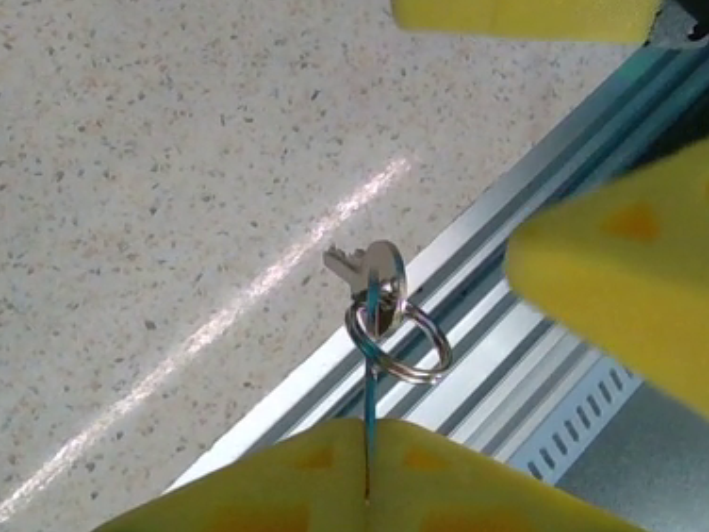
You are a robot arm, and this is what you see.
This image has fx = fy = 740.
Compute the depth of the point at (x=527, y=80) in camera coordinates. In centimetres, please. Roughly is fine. around 38 cm
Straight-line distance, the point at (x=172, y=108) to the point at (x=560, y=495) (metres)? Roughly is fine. around 0.26 m
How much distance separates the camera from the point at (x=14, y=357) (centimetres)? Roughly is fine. around 29 cm
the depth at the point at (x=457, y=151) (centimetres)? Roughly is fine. around 37 cm
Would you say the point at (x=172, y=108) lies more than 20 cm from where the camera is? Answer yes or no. yes
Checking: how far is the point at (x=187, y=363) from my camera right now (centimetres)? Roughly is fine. around 33 cm
